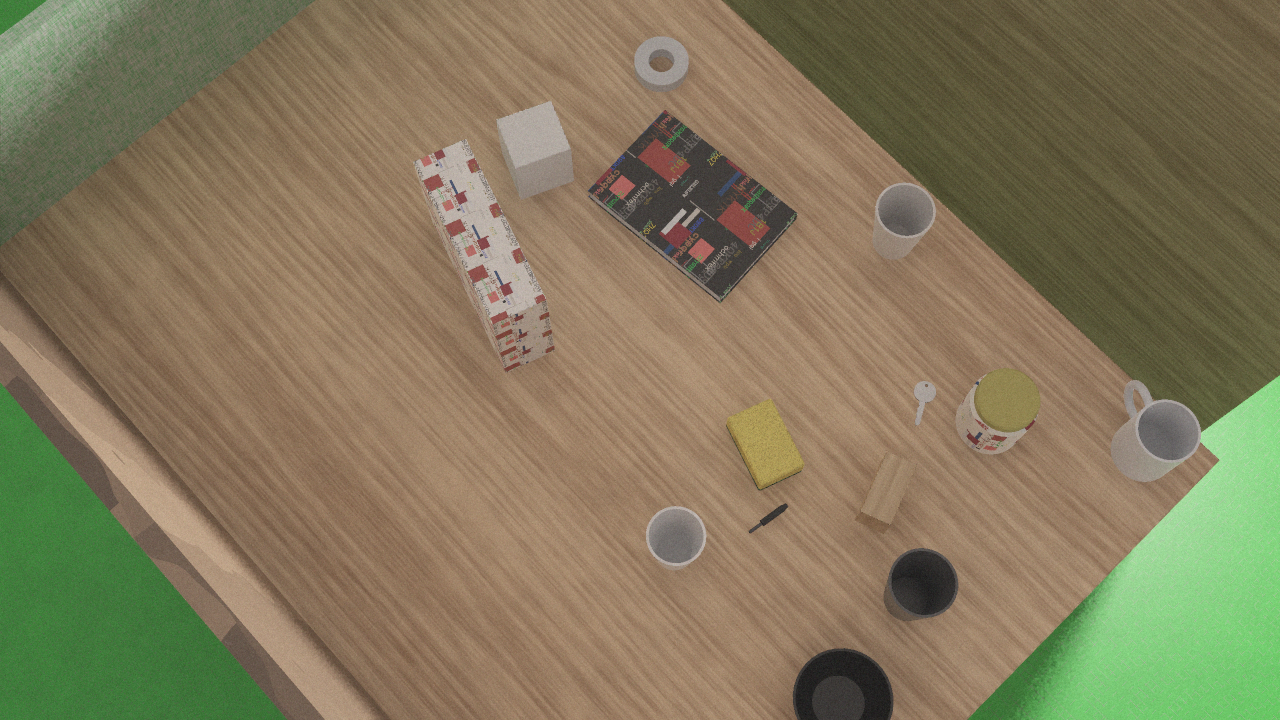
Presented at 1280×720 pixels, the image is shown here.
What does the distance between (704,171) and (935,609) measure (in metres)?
0.587

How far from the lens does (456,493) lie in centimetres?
175.2

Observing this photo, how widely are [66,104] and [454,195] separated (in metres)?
0.463

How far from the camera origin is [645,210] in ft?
6.028

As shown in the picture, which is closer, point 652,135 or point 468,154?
point 468,154

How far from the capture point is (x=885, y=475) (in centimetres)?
170.9

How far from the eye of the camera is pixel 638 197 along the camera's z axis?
1.842 metres

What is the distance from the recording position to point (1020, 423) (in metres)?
1.669

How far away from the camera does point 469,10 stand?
1.940m

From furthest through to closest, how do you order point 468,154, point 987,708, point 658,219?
point 987,708 > point 658,219 > point 468,154

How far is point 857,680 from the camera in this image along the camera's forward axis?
1.682m

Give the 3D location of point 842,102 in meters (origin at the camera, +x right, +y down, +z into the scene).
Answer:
(0.351, -0.447, 2.660)

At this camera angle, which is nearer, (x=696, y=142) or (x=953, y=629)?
(x=953, y=629)

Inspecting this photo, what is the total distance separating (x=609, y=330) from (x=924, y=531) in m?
0.432

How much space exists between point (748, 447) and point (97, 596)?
1.326m

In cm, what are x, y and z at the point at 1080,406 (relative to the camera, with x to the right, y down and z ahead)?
(51.3, 5.4, 178.5)

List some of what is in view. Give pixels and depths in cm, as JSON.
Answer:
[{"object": "jar", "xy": [998, 411], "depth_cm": 167.4}, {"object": "mug", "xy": [1158, 434], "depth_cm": 177.1}]

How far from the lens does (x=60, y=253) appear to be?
72.40 inches
